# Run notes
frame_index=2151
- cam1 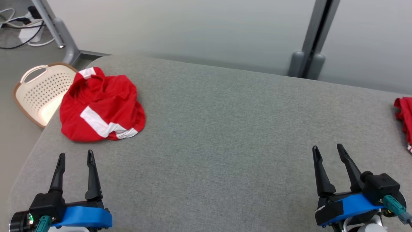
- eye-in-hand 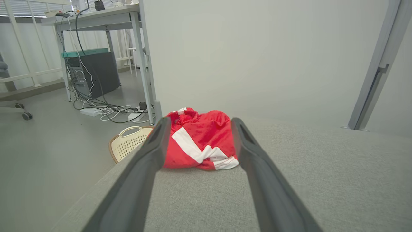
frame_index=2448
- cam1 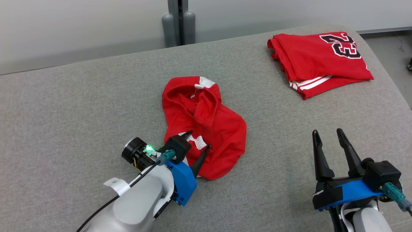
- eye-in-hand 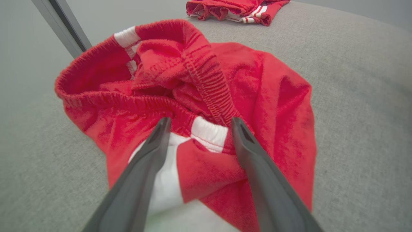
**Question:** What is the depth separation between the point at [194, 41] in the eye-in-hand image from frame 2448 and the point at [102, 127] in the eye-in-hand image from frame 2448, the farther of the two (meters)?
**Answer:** Roughly 0.024 m.

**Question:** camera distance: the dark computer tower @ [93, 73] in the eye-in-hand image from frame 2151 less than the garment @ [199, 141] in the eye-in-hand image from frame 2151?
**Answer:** No.

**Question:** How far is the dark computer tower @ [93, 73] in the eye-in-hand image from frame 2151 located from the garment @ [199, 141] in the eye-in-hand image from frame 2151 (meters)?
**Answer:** Roughly 1.912 m.

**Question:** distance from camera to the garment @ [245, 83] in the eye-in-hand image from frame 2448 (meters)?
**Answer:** Roughly 0.114 m.

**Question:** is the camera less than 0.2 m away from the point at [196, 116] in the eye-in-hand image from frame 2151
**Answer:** No.

